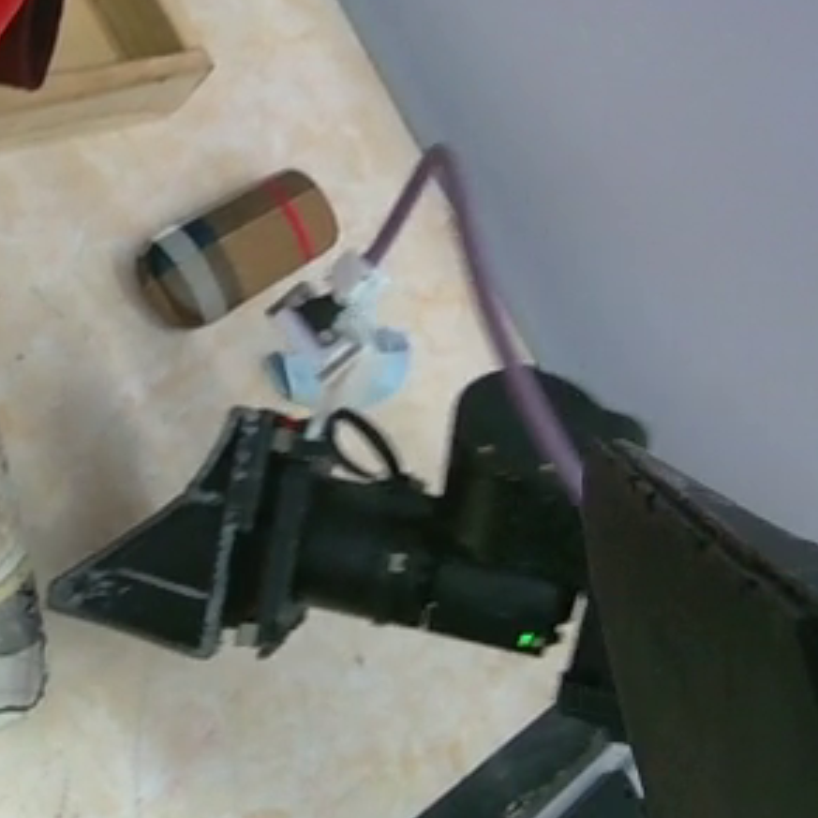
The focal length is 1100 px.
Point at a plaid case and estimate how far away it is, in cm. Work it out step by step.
Pixel: (262, 234)
Edge pixels: (213, 205), (260, 292)
Apparent size = sqrt((260 - 213)**2 + (292 - 205)**2) = 99 px
Actual size ~ 5.7 cm
Distance = focal length * actual size / apparent size = 1100 * 5.7 / 99 = 63.3 cm
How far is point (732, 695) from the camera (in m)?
0.10
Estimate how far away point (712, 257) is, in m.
0.79
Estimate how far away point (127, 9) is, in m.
0.69
